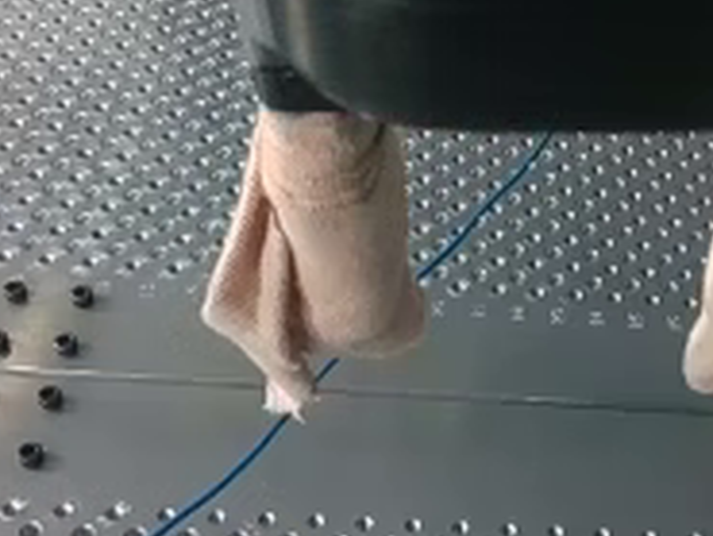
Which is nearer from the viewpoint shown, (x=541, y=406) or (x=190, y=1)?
(x=541, y=406)

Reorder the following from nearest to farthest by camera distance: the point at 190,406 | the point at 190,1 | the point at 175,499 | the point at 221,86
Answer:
the point at 175,499 → the point at 190,406 → the point at 221,86 → the point at 190,1

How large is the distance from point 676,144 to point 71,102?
347mm

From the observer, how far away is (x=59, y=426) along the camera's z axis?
1.708 ft

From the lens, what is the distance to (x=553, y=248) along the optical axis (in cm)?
61.0

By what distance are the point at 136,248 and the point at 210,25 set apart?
19.9 centimetres

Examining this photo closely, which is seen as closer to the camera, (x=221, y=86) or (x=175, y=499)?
(x=175, y=499)

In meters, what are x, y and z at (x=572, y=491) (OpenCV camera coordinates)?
(0.093, 0.097, 0.503)

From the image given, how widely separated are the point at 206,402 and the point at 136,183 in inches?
6.02

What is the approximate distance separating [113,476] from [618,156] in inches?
13.17

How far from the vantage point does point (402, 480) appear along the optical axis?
19.87 inches

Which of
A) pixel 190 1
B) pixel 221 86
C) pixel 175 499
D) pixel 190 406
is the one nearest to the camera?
pixel 175 499

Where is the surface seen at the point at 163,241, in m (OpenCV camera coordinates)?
(-0.095, -0.014, 0.602)

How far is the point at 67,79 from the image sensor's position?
0.693 m

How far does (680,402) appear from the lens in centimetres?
54.0

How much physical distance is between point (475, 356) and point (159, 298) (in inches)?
6.03

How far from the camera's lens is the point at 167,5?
752 mm

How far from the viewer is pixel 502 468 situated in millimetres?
510

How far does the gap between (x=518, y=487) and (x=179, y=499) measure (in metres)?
0.142

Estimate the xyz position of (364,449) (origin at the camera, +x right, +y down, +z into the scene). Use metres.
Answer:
(0.004, 0.079, 0.516)

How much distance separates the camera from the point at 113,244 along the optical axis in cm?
60.0

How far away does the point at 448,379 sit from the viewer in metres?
0.545
